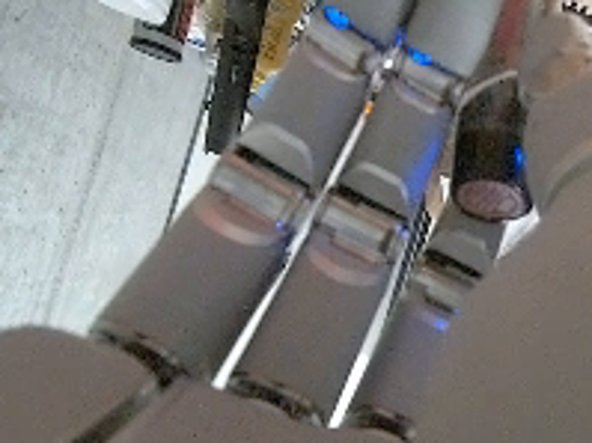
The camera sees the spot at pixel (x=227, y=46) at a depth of 0.89 m.
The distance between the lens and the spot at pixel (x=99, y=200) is 1.71 m.
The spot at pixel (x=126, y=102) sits 1.70 m from the camera.
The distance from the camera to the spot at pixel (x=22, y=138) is 1.29 m.
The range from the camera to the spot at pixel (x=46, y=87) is 1.31 m.
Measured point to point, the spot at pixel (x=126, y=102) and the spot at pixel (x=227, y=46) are 0.86 m apart.
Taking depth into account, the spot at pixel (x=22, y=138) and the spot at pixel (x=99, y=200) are 0.43 m apart.
